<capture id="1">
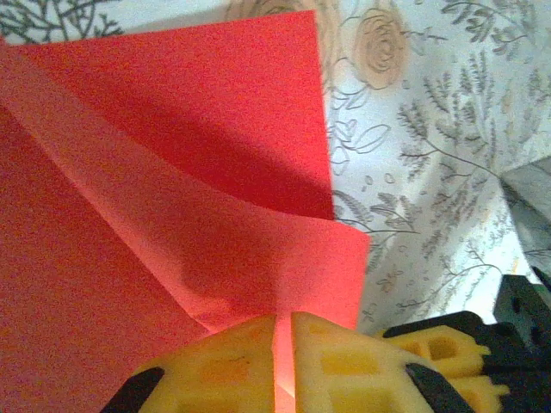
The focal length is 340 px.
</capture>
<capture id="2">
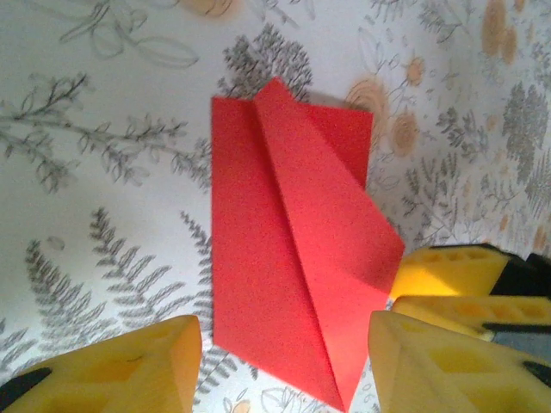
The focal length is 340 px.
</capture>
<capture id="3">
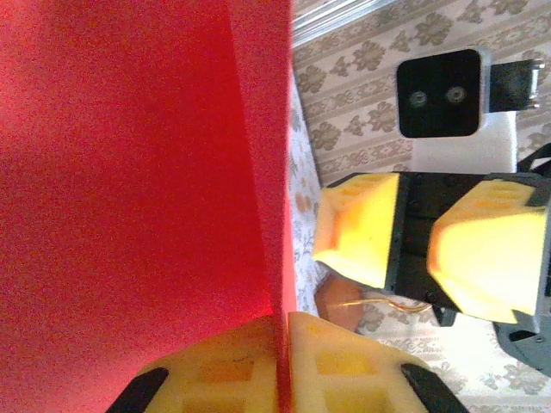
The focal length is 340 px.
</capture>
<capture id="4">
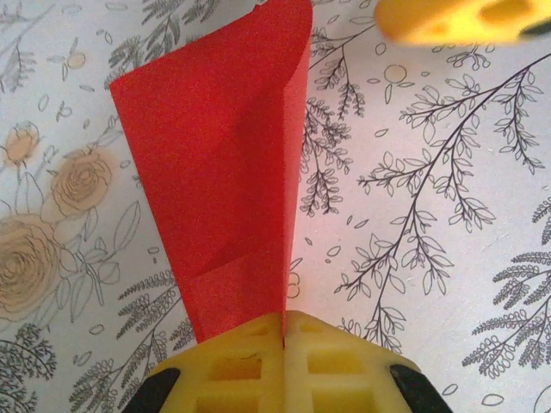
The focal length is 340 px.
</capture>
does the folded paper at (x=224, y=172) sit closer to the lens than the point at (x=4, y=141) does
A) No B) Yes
B
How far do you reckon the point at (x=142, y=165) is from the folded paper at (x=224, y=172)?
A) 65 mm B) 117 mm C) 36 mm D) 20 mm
C
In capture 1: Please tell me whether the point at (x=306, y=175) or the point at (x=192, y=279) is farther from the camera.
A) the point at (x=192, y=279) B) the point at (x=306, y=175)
B
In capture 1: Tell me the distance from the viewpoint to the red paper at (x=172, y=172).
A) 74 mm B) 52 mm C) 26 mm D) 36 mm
A
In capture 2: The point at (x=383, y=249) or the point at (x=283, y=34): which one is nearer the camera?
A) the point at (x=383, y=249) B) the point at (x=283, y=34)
B
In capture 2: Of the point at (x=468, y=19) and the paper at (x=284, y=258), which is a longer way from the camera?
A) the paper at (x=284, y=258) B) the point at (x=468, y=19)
B
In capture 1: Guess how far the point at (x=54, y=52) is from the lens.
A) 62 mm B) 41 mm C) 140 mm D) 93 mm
A
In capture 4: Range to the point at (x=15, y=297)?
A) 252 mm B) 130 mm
B
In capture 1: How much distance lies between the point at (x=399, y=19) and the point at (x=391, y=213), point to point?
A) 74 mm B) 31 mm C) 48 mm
A
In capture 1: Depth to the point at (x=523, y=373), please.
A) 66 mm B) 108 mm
B
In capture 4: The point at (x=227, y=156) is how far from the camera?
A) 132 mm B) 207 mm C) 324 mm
A
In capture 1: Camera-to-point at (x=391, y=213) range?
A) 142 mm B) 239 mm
A
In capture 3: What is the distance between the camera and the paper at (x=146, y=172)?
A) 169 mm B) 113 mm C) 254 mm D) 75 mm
A
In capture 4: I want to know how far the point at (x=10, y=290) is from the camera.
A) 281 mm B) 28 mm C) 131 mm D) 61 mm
C
